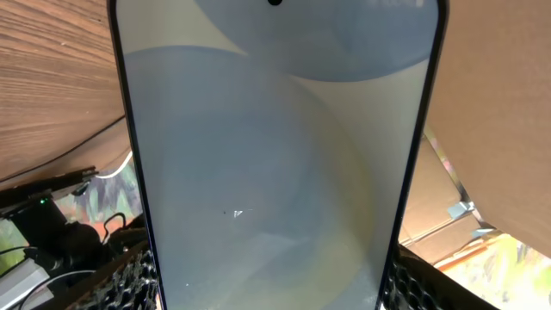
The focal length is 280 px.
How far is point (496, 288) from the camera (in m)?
0.945
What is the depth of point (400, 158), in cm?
7.1
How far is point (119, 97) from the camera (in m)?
0.393
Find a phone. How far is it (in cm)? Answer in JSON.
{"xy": [275, 173], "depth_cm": 7.3}
